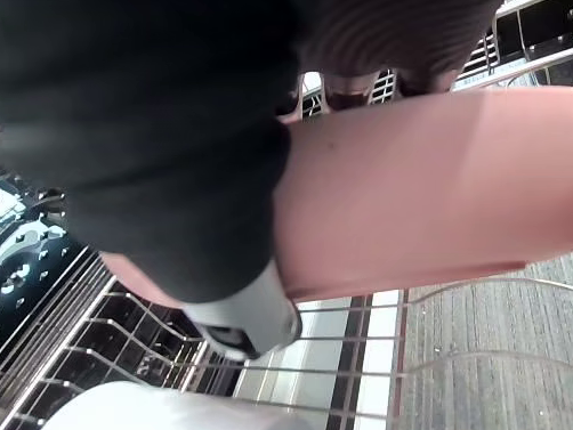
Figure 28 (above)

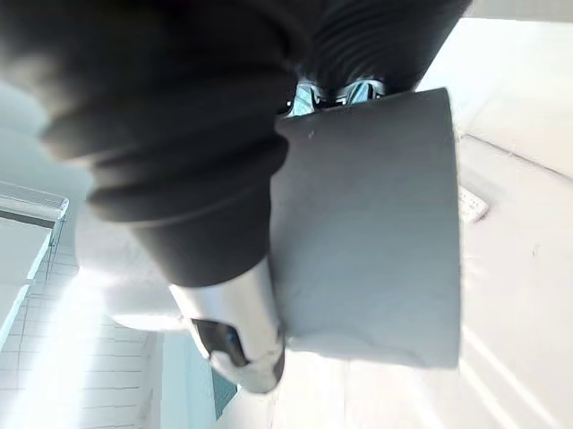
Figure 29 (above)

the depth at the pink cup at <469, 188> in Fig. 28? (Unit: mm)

80

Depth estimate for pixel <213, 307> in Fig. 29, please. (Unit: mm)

71

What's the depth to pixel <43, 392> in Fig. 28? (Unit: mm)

192

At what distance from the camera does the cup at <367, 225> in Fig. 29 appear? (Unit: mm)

75

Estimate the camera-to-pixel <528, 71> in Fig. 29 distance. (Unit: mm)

386

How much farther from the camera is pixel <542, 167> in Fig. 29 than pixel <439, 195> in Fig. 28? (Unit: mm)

600

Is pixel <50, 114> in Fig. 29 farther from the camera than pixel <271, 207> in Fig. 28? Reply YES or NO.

NO

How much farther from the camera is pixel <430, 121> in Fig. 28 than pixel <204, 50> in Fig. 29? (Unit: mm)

37

